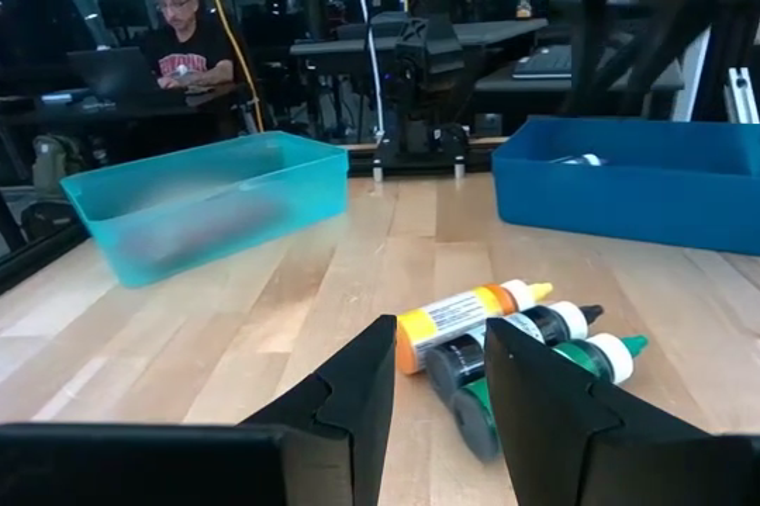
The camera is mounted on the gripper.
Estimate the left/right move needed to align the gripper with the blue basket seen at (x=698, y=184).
Close to 230 mm to the right.

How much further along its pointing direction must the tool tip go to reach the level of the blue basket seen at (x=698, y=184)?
Close to 262 mm.

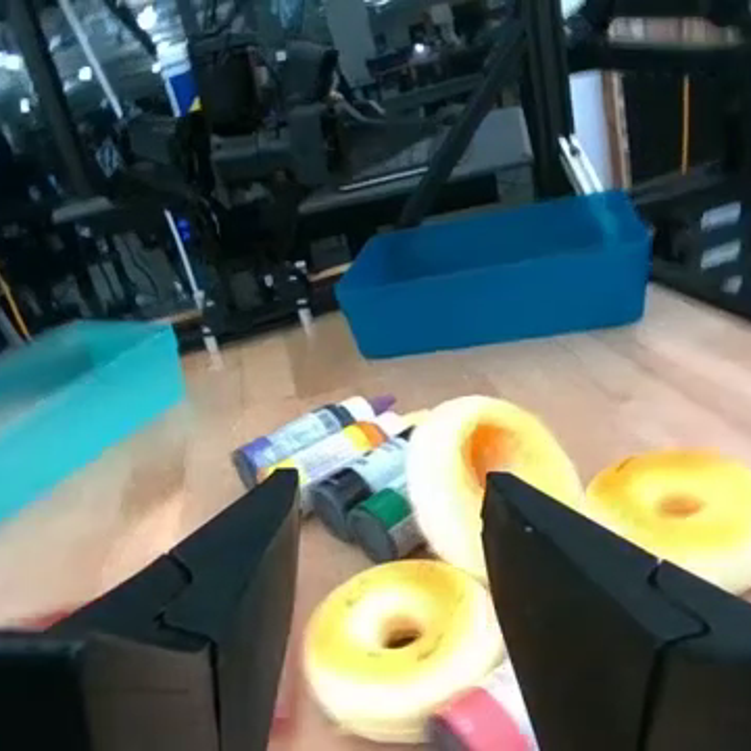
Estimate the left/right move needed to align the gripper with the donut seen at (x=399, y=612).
Close to 22 mm to the right.

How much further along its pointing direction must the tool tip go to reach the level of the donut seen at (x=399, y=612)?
Close to 146 mm.

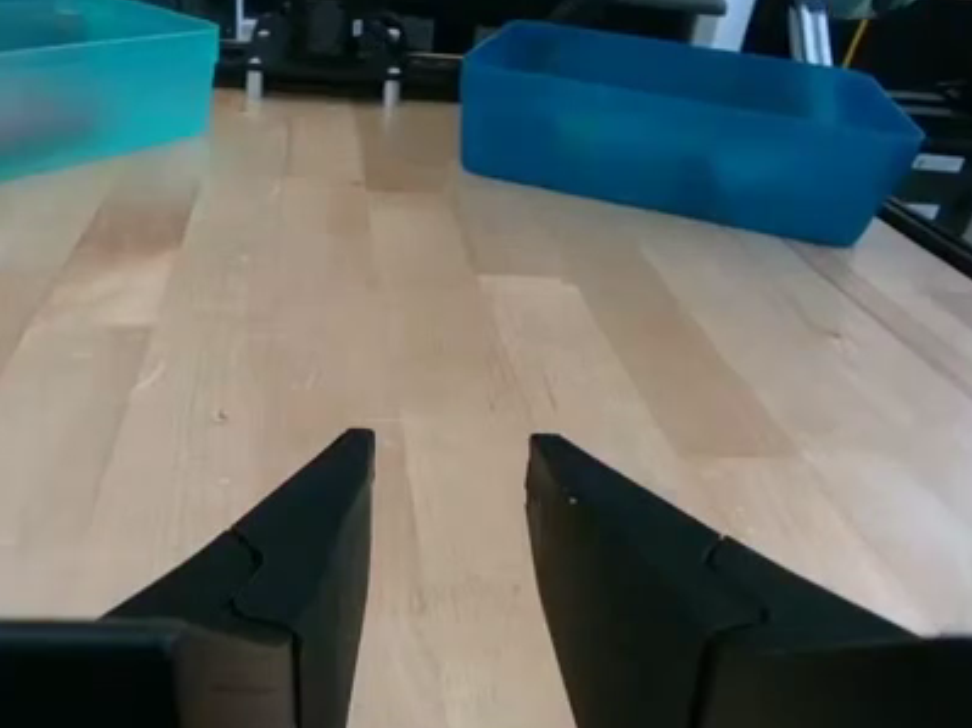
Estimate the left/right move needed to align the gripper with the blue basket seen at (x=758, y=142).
Close to 202 mm to the right.

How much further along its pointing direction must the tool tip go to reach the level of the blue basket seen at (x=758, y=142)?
Close to 347 mm.

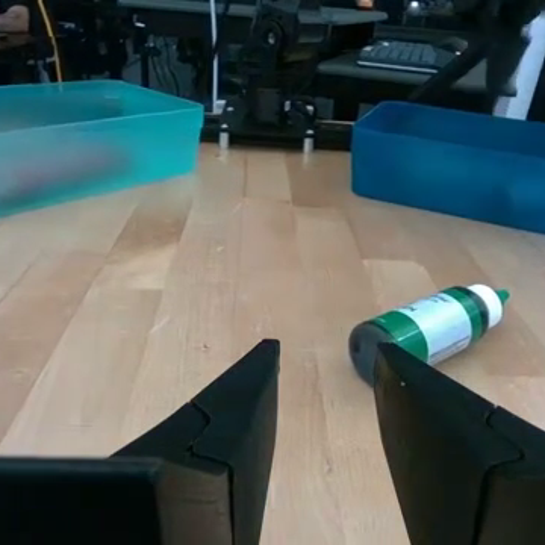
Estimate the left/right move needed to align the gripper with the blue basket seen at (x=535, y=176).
Close to 216 mm to the right.

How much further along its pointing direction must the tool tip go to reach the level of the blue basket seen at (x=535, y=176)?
Close to 341 mm.

